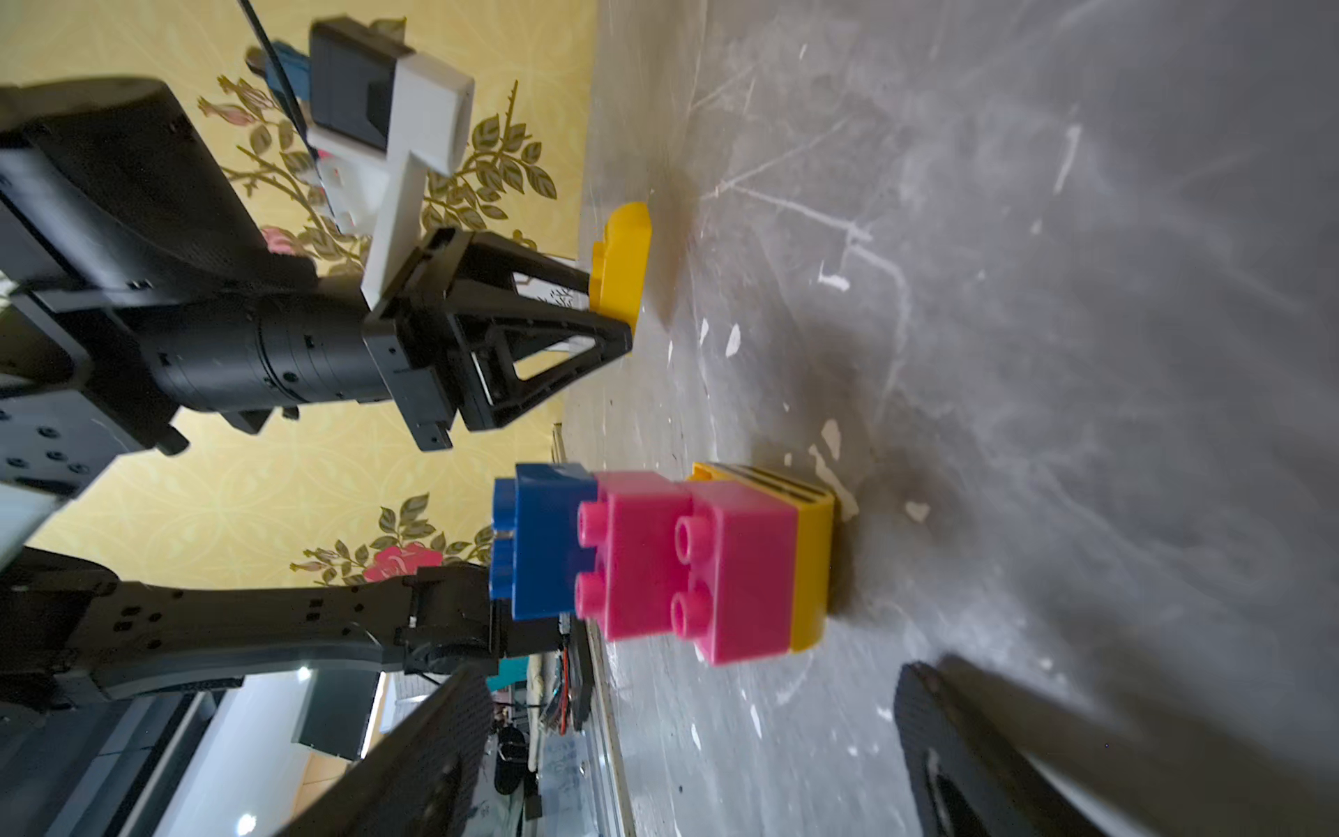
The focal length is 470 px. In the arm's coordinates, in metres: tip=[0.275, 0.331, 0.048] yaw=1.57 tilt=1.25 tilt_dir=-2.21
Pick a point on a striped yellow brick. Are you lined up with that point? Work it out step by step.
Striped yellow brick: pixel (810, 564)
Spot straight below the gripper: (854, 663)
Gap right in the image ≈ 0.000 m
Gap up in the image ≈ 0.022 m
Image right, in the arm's axes = (cos(yaw), sin(yaw)) = (cos(1.57), sin(1.57)) = (0.001, 1.000)
Image up, in the arm's axes = (-sin(yaw), cos(yaw)) = (-1.000, 0.001)
Move = gap right × image right + gap up × image up = 0.000 × (0.001, 1.000) + 0.022 × (-1.000, 0.001) = (-0.022, 0.000) m
Target = tip + move = (0.275, 0.331) + (-0.022, 0.000) = (0.253, 0.331) m
Length of the move = √((-0.022)² + 0.000²) = 0.022 m
Lined up (within 0.02 m)? 0.022 ≥ 0.02, so no
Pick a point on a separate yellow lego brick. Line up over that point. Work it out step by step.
Separate yellow lego brick: pixel (618, 268)
Spot straight below the gripper: (854, 663)
Gap right in the image ≈ -0.100 m
Gap up in the image ≈ 0.127 m
Image right, in the arm's axes = (cos(yaw), sin(yaw)) = (cos(1.57), sin(1.57)) = (0.001, 1.000)
Image up, in the arm's axes = (-sin(yaw), cos(yaw)) = (-1.000, 0.001)
Move = gap right × image right + gap up × image up = -0.100 × (0.001, 1.000) + 0.127 × (-1.000, 0.001) = (-0.127, -0.100) m
Target = tip + move = (0.275, 0.331) + (-0.127, -0.100) = (0.148, 0.231) m
Length of the move = √((-0.127)² + (-0.100)²) = 0.162 m
Already lined up (within 0.02 m)? 0.162 ≥ 0.02, so no
